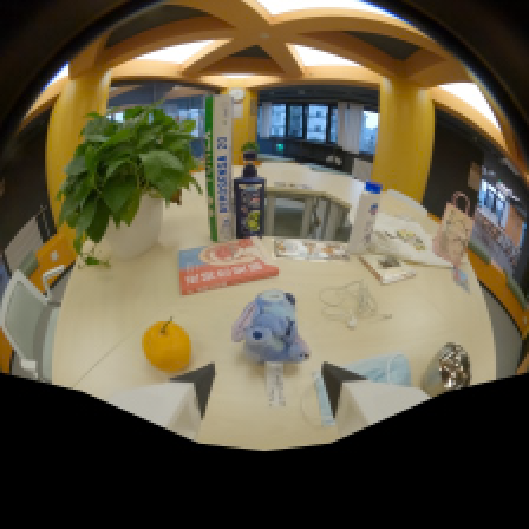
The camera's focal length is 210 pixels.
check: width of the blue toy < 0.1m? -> yes
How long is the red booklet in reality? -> 0.205m
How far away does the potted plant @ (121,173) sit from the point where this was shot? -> 0.287m
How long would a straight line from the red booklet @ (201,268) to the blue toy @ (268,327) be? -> 0.241m
